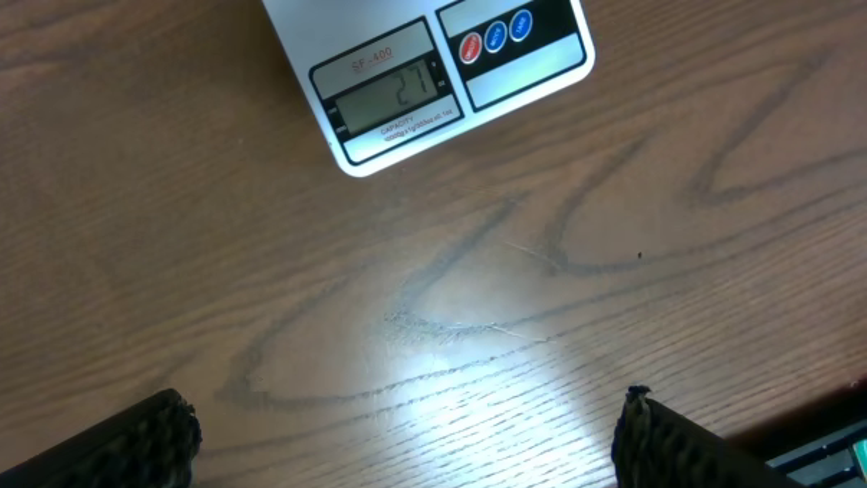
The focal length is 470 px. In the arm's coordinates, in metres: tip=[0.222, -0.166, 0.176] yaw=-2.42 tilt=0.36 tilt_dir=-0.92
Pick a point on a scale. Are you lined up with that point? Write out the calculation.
Scale: pixel (414, 66)
Going straight down, the gripper lands at: (400, 287)
Error right in the picture ≈ 0.006 m
Error up in the picture ≈ 0.120 m
Picture right, in the arm's axes = (cos(yaw), sin(yaw)) = (cos(-2.42), sin(-2.42)) = (-0.751, -0.661)
Picture up, in the arm's axes = (-sin(yaw), cos(yaw)) = (0.661, -0.751)
Move = error right × picture right + error up × picture up = 0.006 × (-0.751, -0.661) + 0.120 × (0.661, -0.751) = (0.075, -0.094) m
New position = tip + move = (0.222, -0.166) + (0.075, -0.094) = (0.297, -0.260) m
Length of the move = √(0.075² + (-0.094)²) = 0.120 m
Lined up (within 0.02 m)? 0.120 ≥ 0.02, so no
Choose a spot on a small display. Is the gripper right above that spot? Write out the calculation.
Small display: pixel (401, 91)
Going straight down, the gripper lands at: (400, 287)
Error right in the picture ≈ -0.001 m
Error up in the picture ≈ 0.108 m
Picture right, in the arm's axes = (cos(yaw), sin(yaw)) = (cos(-2.42), sin(-2.42)) = (-0.751, -0.661)
Picture up, in the arm's axes = (-sin(yaw), cos(yaw)) = (0.661, -0.751)
Move = error right × picture right + error up × picture up = -0.001 × (-0.751, -0.661) + 0.108 × (0.661, -0.751) = (0.072, -0.080) m
New position = tip + move = (0.222, -0.166) + (0.072, -0.080) = (0.294, -0.246) m
Length of the move = √(0.072² + (-0.080)²) = 0.108 m
Lined up (within 0.02 m)? 0.108 ≥ 0.02, so no
